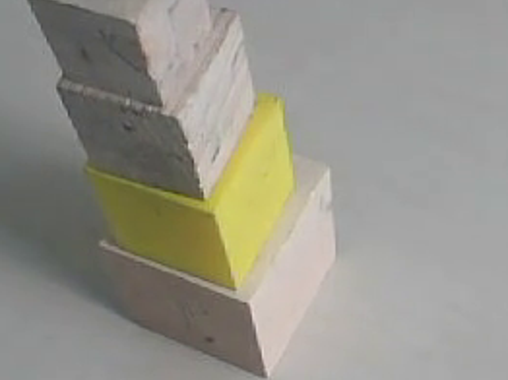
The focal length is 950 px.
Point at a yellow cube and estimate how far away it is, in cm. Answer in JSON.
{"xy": [200, 208], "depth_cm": 36.4}
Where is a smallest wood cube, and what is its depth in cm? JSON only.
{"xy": [125, 4], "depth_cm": 29.4}
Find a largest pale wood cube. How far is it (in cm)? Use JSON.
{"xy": [222, 295], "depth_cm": 41.6}
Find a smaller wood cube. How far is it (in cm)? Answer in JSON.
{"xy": [165, 125], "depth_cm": 32.5}
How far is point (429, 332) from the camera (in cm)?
48.0
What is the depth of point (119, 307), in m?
0.507
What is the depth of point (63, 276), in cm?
52.0
